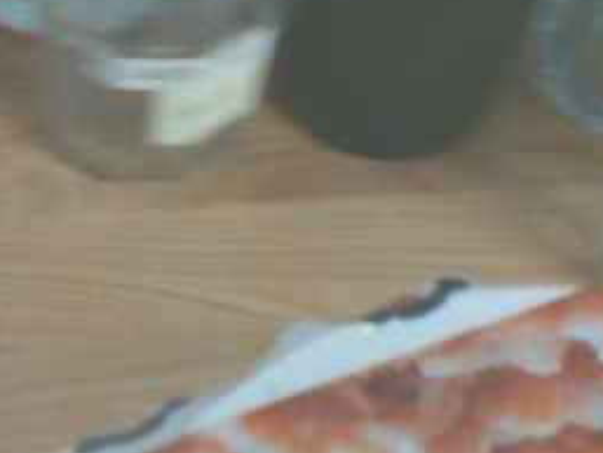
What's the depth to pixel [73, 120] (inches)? 16.8 in
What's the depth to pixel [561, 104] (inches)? 19.2 in
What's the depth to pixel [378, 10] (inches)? 16.3 in
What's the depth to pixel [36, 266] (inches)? 16.3 in
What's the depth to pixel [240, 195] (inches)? 17.5 in
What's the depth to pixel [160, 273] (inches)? 16.5 in
